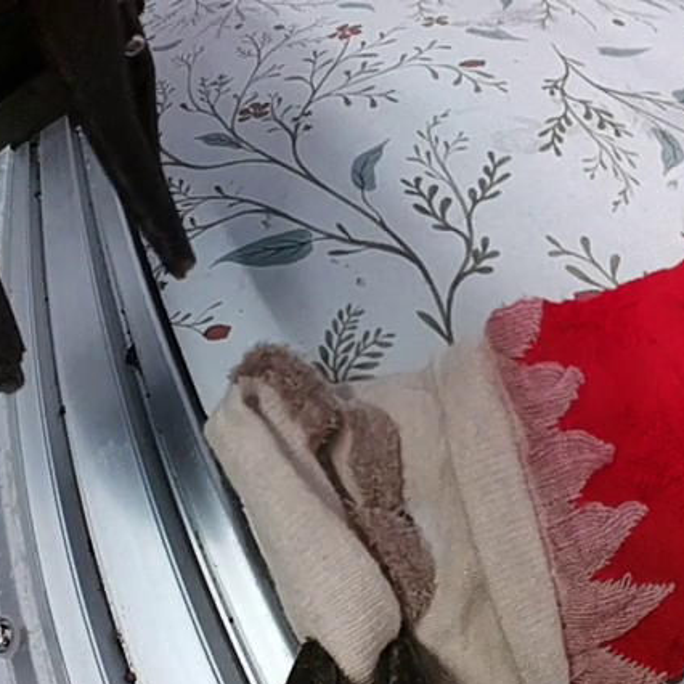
Q: Say right or left: where are the gripper jaws relative to the floral cloth at (x=392, y=169) in the photo?
A: left
Q: In which vertical direction, as seen in the image, should the gripper move to get farther from the floral cloth at (x=392, y=169)?
A: down
